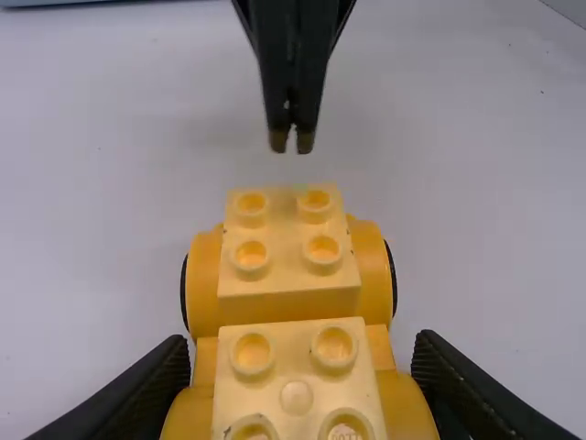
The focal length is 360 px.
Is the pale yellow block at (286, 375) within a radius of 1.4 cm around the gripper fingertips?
no
